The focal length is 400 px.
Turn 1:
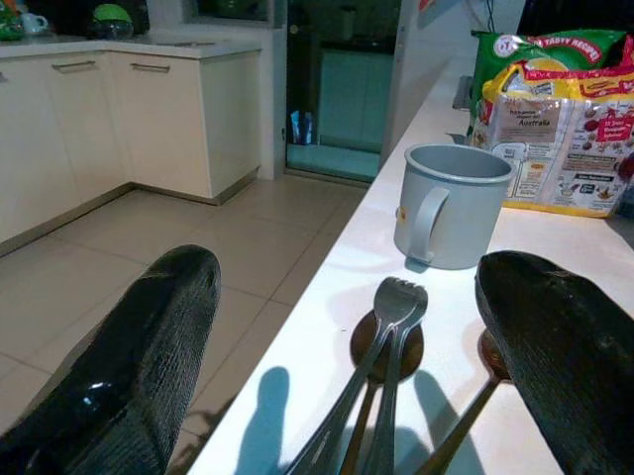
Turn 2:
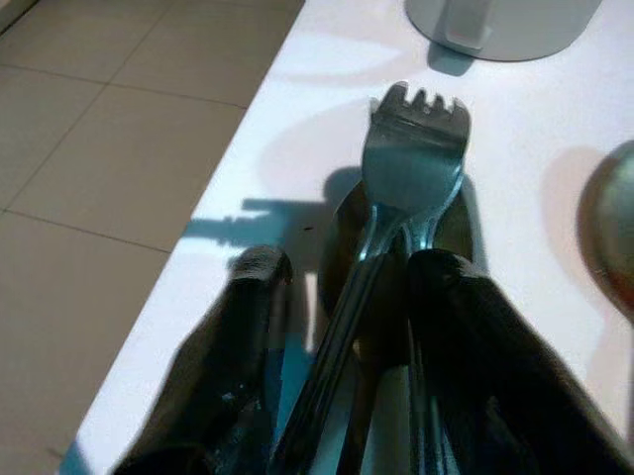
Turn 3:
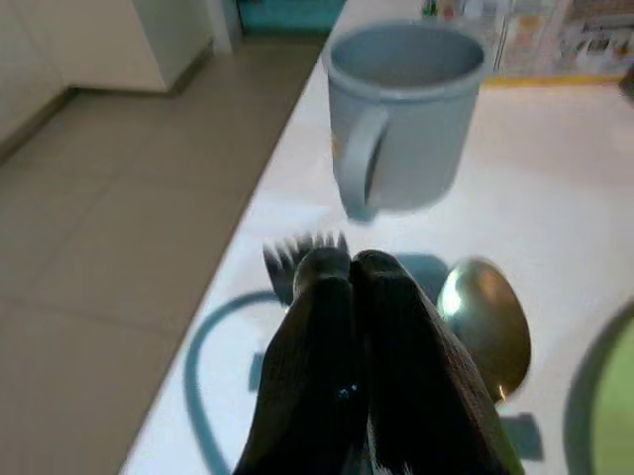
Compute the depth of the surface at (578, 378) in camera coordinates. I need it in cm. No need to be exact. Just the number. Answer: 17
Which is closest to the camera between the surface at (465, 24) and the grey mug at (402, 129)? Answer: grey mug at (402, 129)
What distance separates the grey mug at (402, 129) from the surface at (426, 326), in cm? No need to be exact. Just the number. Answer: 13
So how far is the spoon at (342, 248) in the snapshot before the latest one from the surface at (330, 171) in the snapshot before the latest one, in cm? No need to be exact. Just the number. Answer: 4
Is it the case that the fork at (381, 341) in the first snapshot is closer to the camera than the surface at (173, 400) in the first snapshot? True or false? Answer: False
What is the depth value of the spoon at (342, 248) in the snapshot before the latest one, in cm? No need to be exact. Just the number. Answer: 11
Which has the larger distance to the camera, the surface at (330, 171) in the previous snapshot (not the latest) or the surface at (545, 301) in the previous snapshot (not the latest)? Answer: surface at (330, 171) in the previous snapshot (not the latest)
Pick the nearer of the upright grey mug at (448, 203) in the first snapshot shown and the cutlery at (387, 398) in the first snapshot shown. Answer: cutlery
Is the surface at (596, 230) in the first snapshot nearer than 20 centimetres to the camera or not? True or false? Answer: False
